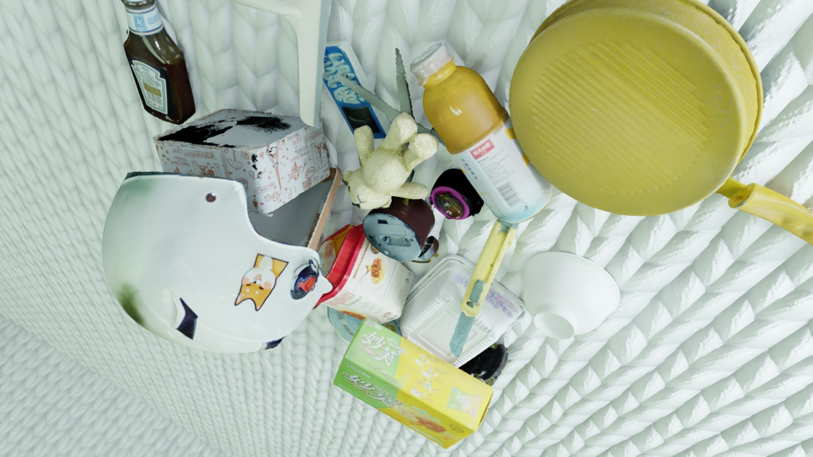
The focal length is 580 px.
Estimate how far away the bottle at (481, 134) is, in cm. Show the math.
Edges: (423, 52), (533, 217)
Actual span ≈ 19.3 cm
Span in pixels = sqrt((533 - 423)^2 + (217 - 52)^2) = 198 px
Distance = focal length * actual span / span in pixels = 580 * 19.3 / 198 = 56.5 cm
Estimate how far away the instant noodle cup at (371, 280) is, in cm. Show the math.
Edges: (361, 225), (361, 318)
Actual span ≈ 13.3 cm
Span in pixels = 318 - 225 = 93 px
Distance = focal length * actual span / span in pixels = 580 * 13.3 / 93 = 82.9 cm
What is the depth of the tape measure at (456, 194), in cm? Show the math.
Edges: (443, 172), (474, 215)
Actual span ≈ 6.1 cm
Span in pixels = sqrt((474 - 443)^2 + (215 - 172)^2) = 53 px
Distance = focal length * actual span / span in pixels = 580 * 6.1 / 53 = 66.8 cm
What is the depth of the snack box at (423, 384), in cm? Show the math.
Edges: (347, 348), (481, 423)
Actual span ≈ 22.4 cm
Span in pixels = sqrt((481 - 347)^2 + (423 - 348)^2) = 154 px
Distance = focal length * actual span / span in pixels = 580 * 22.4 / 154 = 84.4 cm
